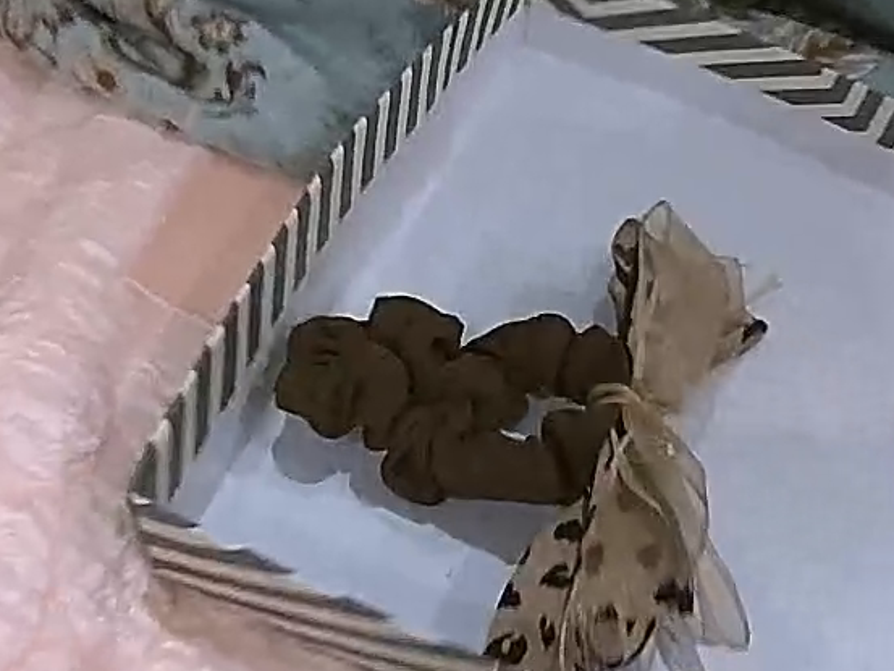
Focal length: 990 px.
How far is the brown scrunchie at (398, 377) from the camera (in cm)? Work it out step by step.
Actual size ≈ 7.5 cm
Edges: (276, 384), (612, 424)
Size in pixels = √((612 - 276)² + (424 - 384)²) = 338 px
Depth = focal length × actual size / size in pixels = 990 × 7.5 / 338 = 22.0 cm
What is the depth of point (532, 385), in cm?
22.9
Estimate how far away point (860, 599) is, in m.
0.238
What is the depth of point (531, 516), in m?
0.230
